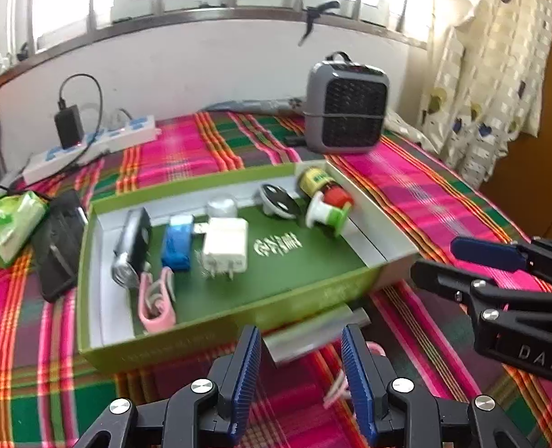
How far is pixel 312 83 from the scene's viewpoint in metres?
0.322

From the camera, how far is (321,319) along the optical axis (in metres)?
0.174

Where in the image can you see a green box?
(208, 335)

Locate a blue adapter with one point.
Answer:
(177, 241)

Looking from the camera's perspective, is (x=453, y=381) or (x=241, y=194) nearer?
(x=453, y=381)

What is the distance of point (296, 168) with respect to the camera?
0.928 feet

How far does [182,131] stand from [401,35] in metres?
0.575

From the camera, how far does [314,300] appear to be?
0.553 feet

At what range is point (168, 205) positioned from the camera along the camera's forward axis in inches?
9.72

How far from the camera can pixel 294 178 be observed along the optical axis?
0.288 meters

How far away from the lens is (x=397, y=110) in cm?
68.3

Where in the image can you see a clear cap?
(222,206)

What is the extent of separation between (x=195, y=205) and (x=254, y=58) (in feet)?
1.331

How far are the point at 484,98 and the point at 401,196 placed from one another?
60.7cm

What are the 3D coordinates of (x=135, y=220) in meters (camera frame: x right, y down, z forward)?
(-0.114, -0.006, 0.207)

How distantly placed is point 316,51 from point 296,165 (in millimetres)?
409

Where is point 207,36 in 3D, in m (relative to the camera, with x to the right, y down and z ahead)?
(-0.138, -0.368, 0.443)

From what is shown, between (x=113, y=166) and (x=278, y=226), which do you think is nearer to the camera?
(x=278, y=226)

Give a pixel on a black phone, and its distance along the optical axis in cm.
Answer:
(59, 246), 21.8 cm

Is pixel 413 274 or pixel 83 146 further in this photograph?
pixel 83 146

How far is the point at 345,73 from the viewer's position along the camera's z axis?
0.307m

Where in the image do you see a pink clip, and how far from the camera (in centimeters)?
(154,301), 16.4 centimeters

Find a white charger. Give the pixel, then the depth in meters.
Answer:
[225, 246], 0.202 meters
